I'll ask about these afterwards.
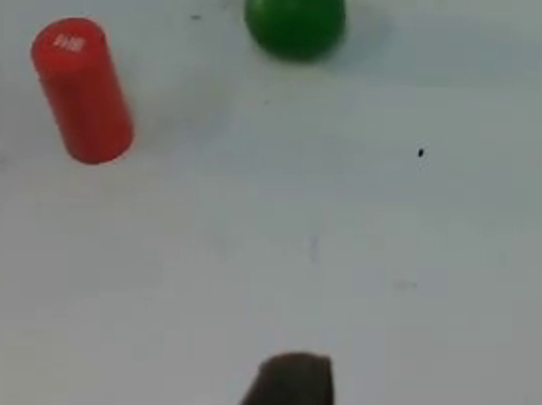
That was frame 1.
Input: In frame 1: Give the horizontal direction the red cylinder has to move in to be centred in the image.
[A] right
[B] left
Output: A
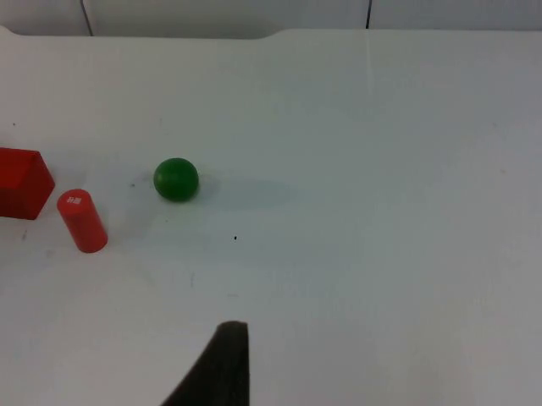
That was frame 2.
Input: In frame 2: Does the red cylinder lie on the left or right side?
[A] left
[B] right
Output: A
